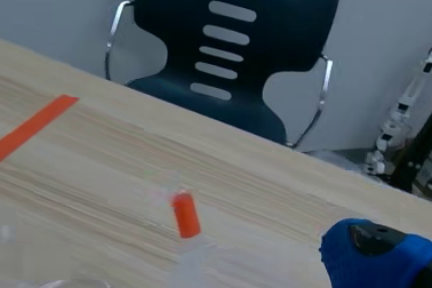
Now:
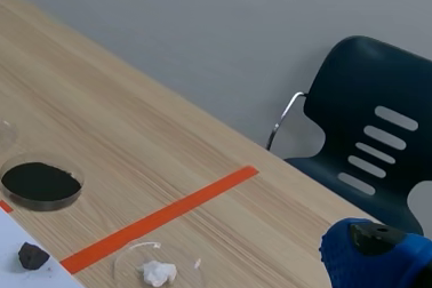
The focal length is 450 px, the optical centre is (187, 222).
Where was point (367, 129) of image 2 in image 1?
[207, 30]
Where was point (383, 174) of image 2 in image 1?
[234, 75]
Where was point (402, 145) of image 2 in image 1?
[246, 40]
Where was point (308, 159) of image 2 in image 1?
[154, 77]
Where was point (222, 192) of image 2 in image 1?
[32, 135]
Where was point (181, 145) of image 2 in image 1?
out of view
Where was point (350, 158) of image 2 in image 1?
[197, 65]
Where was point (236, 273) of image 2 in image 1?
[63, 235]
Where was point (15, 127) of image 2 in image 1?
out of view
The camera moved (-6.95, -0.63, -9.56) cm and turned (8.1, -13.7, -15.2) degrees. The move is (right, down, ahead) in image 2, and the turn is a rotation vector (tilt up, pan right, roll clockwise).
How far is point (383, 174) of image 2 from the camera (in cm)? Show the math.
Same point in image 1: (234, 75)
Lens distortion: small
Without the rotation = (234, 75) rotated by (-8.1, 13.7, 15.2) degrees = (374, 167)
Shift in x = 374 - 383 = -9 px, too small to triangulate
Depth ≈ 122.8 cm
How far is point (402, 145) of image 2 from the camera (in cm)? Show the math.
Same point in image 1: (246, 40)
Lens distortion: small
Without the rotation = (246, 40) rotated by (-8.1, 13.7, 15.2) degrees = (395, 136)
Shift in y = 136 - 145 = -9 px, too small to triangulate
Depth ≈ 114.0 cm
